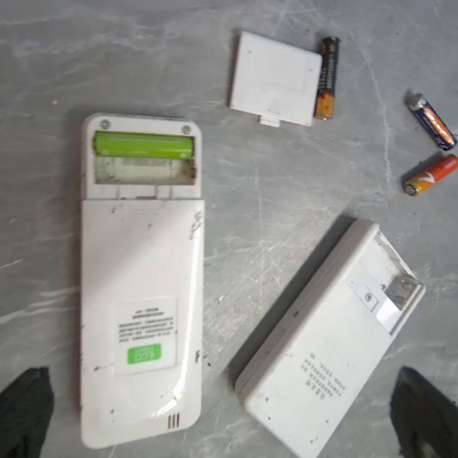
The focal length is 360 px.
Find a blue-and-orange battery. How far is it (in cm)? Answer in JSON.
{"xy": [431, 121], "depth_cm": 22.9}
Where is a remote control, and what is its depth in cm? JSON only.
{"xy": [140, 281], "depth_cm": 16.2}
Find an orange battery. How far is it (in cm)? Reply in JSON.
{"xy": [431, 174], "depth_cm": 23.1}
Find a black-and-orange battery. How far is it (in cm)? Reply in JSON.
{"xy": [327, 77], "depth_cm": 20.0}
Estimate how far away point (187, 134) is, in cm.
16.9
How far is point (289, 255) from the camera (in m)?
0.207
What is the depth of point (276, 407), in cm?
18.7
